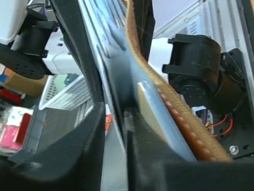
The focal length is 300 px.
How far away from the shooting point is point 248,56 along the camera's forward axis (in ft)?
1.684

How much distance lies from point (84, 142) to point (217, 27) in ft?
1.881

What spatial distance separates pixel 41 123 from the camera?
12.222ft

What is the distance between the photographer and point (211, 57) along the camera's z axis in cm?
41.1

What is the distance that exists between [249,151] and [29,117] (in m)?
3.594

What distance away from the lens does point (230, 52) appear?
21.21 inches

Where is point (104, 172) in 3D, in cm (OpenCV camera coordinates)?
(-5.2, 17.4, 70.6)

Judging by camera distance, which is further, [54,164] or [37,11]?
[37,11]

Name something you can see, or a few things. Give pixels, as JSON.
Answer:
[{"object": "stitched leather cover", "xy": [141, 58]}]

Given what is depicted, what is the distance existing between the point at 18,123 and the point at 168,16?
3273 millimetres

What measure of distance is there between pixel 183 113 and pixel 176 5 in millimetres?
662

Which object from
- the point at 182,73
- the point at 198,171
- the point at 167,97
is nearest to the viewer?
the point at 198,171

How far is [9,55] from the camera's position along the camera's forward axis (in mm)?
442

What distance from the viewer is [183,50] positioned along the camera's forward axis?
416mm

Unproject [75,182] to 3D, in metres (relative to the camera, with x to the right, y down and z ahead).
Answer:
(-0.011, 0.019, 0.068)

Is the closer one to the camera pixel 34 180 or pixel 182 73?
pixel 34 180

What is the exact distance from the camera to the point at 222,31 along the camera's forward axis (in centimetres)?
59.2

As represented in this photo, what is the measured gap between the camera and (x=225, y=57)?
0.514m
